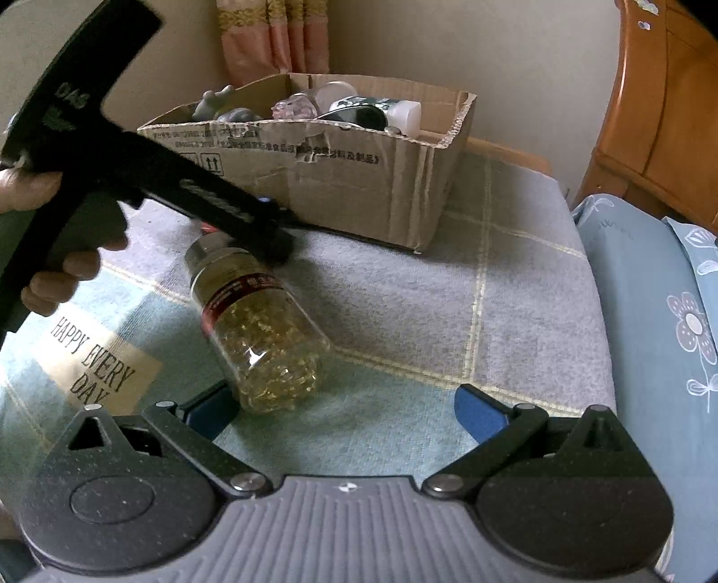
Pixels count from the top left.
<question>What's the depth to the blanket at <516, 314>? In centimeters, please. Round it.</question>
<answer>19 cm</answer>
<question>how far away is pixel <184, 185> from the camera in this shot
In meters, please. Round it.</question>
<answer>0.12 m</answer>
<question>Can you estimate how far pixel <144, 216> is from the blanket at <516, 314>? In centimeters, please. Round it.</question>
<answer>31 cm</answer>
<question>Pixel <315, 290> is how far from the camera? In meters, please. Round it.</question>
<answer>0.20 m</answer>
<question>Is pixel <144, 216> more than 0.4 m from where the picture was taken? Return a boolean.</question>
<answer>False</answer>
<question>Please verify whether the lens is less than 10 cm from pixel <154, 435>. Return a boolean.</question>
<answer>True</answer>
